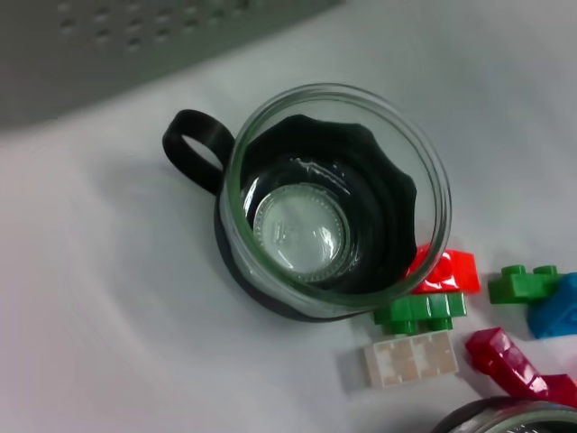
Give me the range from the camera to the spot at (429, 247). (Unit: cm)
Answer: 18.6 centimetres
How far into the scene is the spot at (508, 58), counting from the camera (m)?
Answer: 0.268 metres
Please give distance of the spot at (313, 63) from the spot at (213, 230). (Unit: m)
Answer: 0.088 metres
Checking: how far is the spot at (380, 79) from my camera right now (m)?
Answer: 0.246 metres
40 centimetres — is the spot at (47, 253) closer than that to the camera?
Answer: Yes
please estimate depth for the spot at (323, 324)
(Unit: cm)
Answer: 20.7 centimetres
